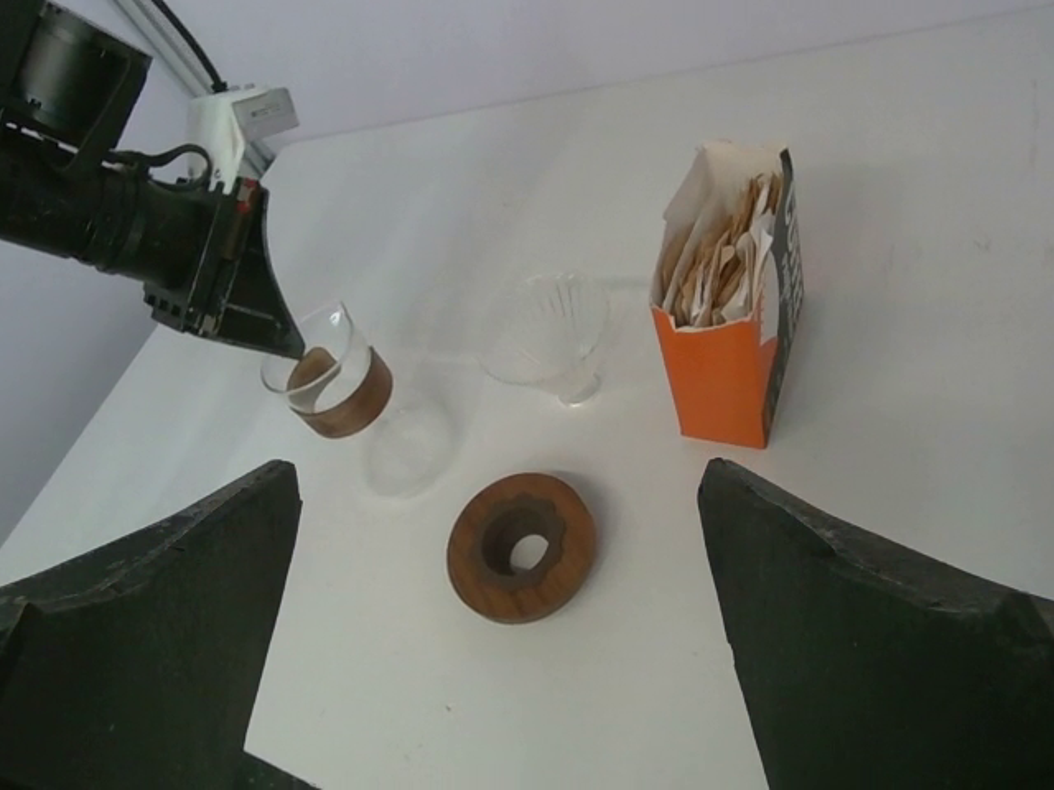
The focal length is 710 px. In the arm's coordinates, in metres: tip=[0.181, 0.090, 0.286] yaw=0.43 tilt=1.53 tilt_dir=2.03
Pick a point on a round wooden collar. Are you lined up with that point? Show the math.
Round wooden collar: pixel (527, 506)
Spot straight below the gripper: (739, 729)
Error right in the image ~ -0.105 m
Error up in the image ~ 0.138 m
Image right, in the arm's axes = (cos(yaw), sin(yaw)) = (cos(0.43), sin(0.43)) = (0.909, 0.417)
Image up, in the arm's axes = (-sin(yaw), cos(yaw)) = (-0.417, 0.909)
Move = error right * image right + error up * image up = -0.105 * (0.909, 0.417) + 0.138 * (-0.417, 0.909) = (-0.153, 0.082) m
Goal = tip + move = (0.181, 0.090) + (-0.153, 0.082) = (0.028, 0.172) m
Length of the move = sqrt((-0.153)**2 + 0.082**2) = 0.174 m
Lined up (within 0.02 m)? 0.174 >= 0.02, so no
